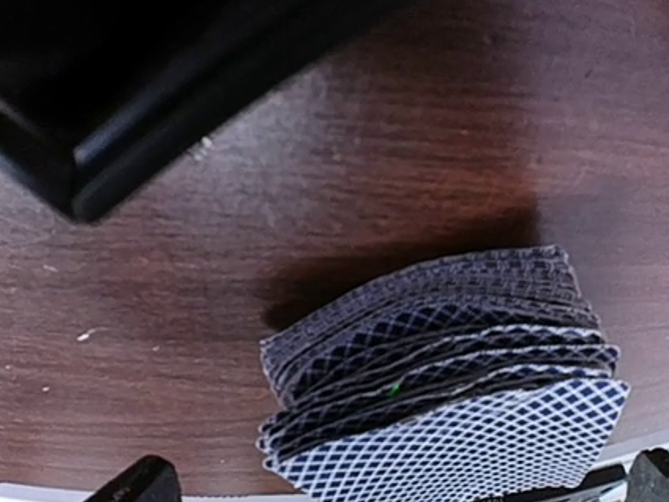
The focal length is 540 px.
Q1. Is the camera closer to the point at 174,217 than to the point at 571,474?
A: Yes B: No
A1. A: Yes

Q2. Quick one: depth of the point at 115,243?
A: 8.4 centimetres B: 15.3 centimetres C: 4.6 centimetres D: 27.9 centimetres
A2. A: 8.4 centimetres

Q3. Please give distance of the point at 571,474 from the point at 174,217.
A: 2.6 centimetres B: 18.9 centimetres C: 9.8 centimetres D: 5.1 centimetres
A3. C: 9.8 centimetres

Q4. Work out how far the point at 108,283 is from the camera's viewpoint.
A: 4.6 centimetres B: 9.2 centimetres C: 6.5 centimetres
A4. B: 9.2 centimetres

Q5. i need the depth for the point at 325,430
A: 8.6 centimetres B: 17.0 centimetres C: 4.3 centimetres D: 33.8 centimetres
A5. A: 8.6 centimetres

Q6. Estimate how far from the lens the point at 191,163 is.
A: 7.4 centimetres B: 4.6 centimetres C: 11.9 centimetres D: 2.8 centimetres
A6. A: 7.4 centimetres

